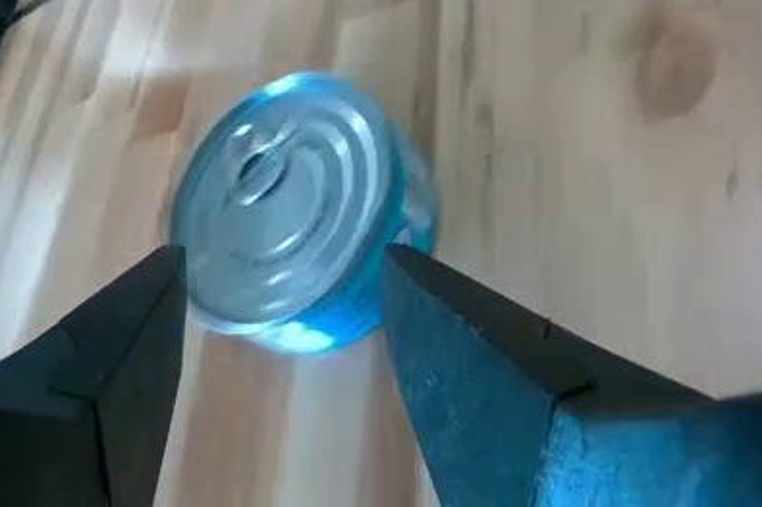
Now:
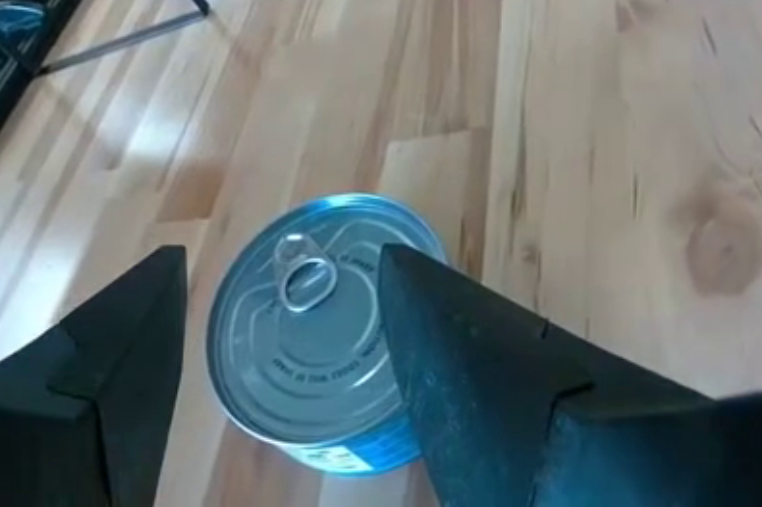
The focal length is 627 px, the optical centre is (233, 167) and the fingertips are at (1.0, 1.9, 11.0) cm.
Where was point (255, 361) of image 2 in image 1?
[214, 255]
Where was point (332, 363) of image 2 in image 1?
[283, 246]
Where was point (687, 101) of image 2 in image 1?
out of view
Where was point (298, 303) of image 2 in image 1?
[248, 194]
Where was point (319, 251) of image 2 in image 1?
[267, 141]
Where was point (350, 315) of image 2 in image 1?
[297, 197]
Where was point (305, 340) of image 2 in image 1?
[258, 228]
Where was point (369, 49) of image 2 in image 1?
out of view
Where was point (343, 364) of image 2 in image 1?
[293, 246]
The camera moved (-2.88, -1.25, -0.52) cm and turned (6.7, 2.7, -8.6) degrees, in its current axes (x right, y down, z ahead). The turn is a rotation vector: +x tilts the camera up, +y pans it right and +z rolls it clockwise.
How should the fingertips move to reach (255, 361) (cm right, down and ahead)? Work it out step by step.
Same point in image 1: (214, 255)
Lens distortion: small
Corrected for the turn = (214, 255) rotated by (-6.7, -2.7, 8.6) degrees = (165, 325)
Parallax in x = 165 - 255 = -90 px
Pixels from centre = 165 - 233 = -68 px
Depth = (focal length × move right - pixels from centre × move ahead) / parallax = (627 × (-2.88) - (-68) × (-0.52)) / (-90) = (-1805.76 - 35.36) / (-90) = -1841.12 / (-90) = 20.5 cm
Right of the camera = (x - centre x) × depth / focal length = (255 - 233) × 20.5 / 627 = 0.7 cm
Down from the camera = (y - centre y) × depth / focal length = (361 - 167) × 20.5 / 627 = 6.3 cm
From the fingertips = (right, down, depth) - fingertips = (0.7, 6.3, 20.5) - (1.0, 1.9, 11.0) = (-0.3, 4.4, 9.5) cm
Between the fingers? no
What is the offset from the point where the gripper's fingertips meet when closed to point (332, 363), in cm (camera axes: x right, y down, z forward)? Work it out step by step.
Same point in image 1: (283, 246)
Lens distortion: small
Corrected for the turn = (283, 246) rotated by (-6.7, -2.7, 8.6) degrees = (236, 326)
Parallax in x = 236 - 332 = -96 px
Pixels from centre = 236 - 233 = 3 px
Depth = (focal length × move right - pixels from centre × move ahead) / parallax = (627 × (-2.88) - 3 × (-0.52)) / (-96) = (-1805.76 - (-1.56)) / (-96) = -1804.2 / (-96) = 18.8 cm
Right of the camera = (x - centre x) × depth / focal length = (332 - 233) × 18.8 / 627 = 3.0 cm
Down from the camera = (y - centre y) × depth / focal length = (363 - 167) × 18.8 / 627 = 5.9 cm
From the fingertips = (right, down, depth) - fingertips = (3.0, 5.9, 18.8) - (1.0, 1.9, 11.0) = (2.0, 4.0, 7.8) cm
Between the fingers? no
